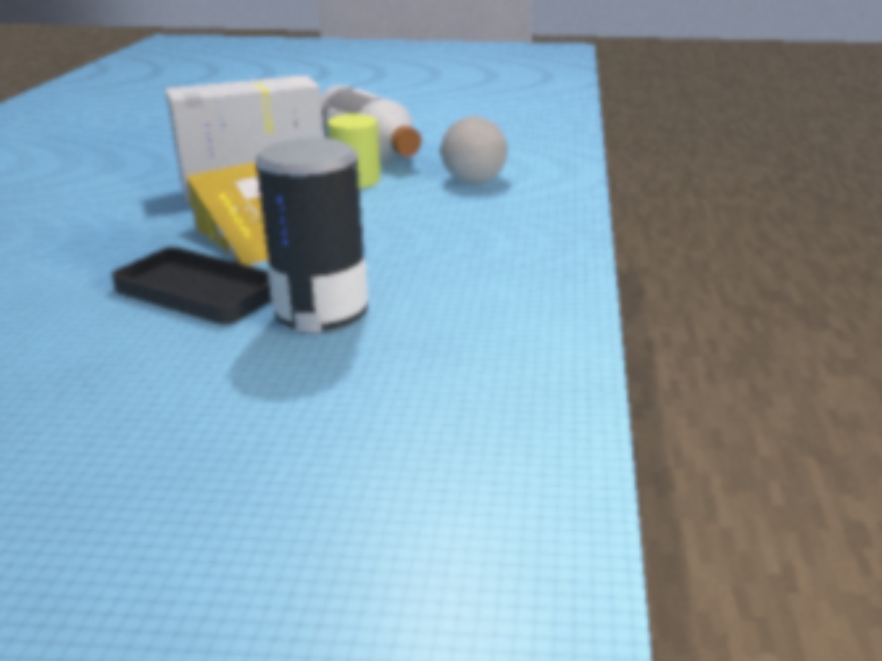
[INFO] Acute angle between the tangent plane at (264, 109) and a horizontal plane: 90 degrees
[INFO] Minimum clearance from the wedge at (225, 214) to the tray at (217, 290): 19 mm
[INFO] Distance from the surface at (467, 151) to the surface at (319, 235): 297 mm
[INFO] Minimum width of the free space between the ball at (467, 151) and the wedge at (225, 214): 169 mm
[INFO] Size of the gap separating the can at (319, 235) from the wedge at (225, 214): 79 mm
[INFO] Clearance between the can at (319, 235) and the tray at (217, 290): 13 mm
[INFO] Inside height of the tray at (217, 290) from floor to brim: 12 mm
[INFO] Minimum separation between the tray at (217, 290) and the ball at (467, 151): 247 mm
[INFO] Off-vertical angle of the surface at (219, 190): 65 degrees
